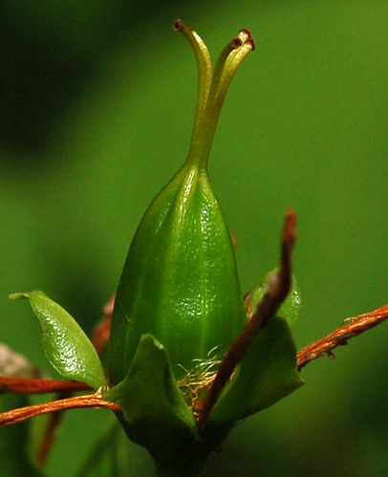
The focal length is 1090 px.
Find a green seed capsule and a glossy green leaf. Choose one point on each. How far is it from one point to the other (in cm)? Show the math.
Green seed capsule: at (183, 249), depth ≈ 7.3 cm
Glossy green leaf: at (260, 377), depth ≈ 7.2 cm
Gap in the image plane ≈ 1.0 cm
Depth gap = 7.3 - 7.2 = 0.1 cm
Straight-line distance = √(gap in the image plane² + depth gap²) = √(1.0² + 0.1²) = 1.0 cm
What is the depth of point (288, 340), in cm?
7.0
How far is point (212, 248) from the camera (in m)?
0.07
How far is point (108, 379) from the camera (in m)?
0.08
